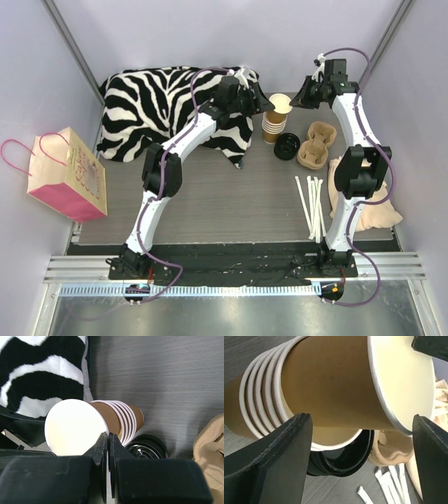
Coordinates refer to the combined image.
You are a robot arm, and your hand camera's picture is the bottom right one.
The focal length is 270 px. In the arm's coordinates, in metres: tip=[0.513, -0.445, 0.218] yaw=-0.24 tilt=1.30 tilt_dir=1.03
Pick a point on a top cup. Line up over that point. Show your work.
Top cup: at (346, 379)
Where the gripper would land: (361, 420)
Offset right in the picture: about -0.017 m
Offset up in the picture: about 0.019 m
Picture right, in the arm's axes = (cos(yaw), sin(yaw)) = (cos(-0.24), sin(-0.24)) = (0.971, -0.238)
Picture up, in the arm's axes = (-sin(yaw), cos(yaw)) = (0.238, 0.971)
Move = offset right * picture right + offset up * picture up = -0.017 * (0.971, -0.238) + 0.019 * (0.238, 0.971) = (-0.012, 0.022) m
Goal = tip + move = (0.513, -0.445) + (-0.012, 0.022) = (0.501, -0.423) m
Distance to move = sqrt((-0.012)^2 + 0.022^2) = 0.025 m
Lined up before moving (within 0.02 m)? 0.025 >= 0.02, so no
